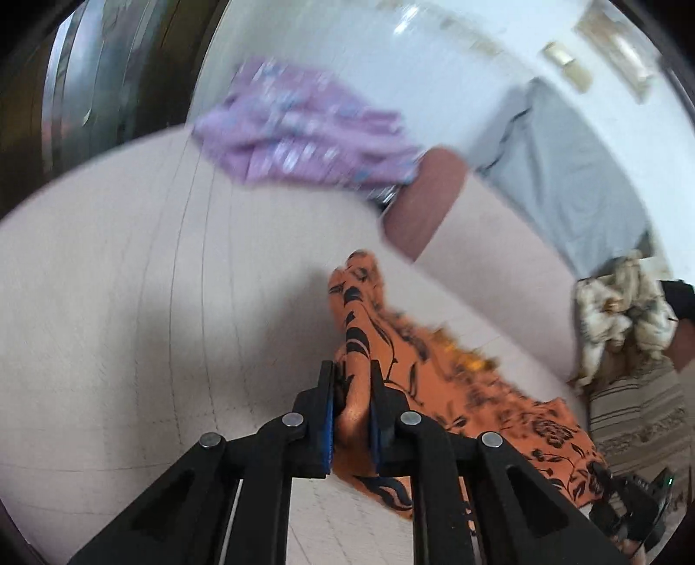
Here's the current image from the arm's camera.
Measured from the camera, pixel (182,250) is 28.5 centimeters away.
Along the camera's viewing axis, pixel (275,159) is 44.9 centimeters out.
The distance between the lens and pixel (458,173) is 52.7 centimeters.
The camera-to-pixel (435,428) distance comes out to 7.0 centimeters.
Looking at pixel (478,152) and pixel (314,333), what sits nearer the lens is pixel (314,333).
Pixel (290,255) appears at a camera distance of 38.1 centimeters.
